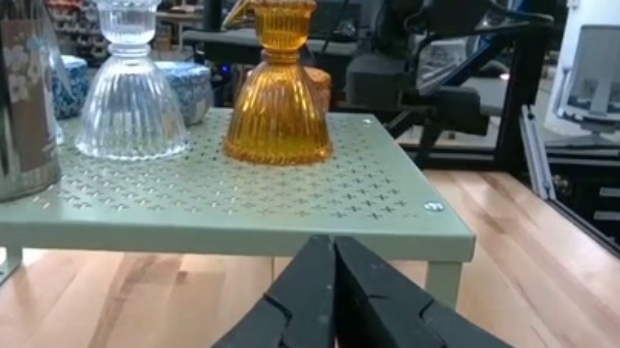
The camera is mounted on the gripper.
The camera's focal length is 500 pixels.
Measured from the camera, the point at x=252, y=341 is 62 millimeters away.
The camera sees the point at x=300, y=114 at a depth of 302 millimeters.
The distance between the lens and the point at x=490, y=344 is 63 millimeters.
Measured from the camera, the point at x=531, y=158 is 739 millimeters away.
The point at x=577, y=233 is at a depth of 596 millimeters.
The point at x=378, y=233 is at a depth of 214 millimeters.
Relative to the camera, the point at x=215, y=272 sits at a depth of 453 millimeters.
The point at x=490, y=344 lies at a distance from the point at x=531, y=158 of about 742 millimeters.
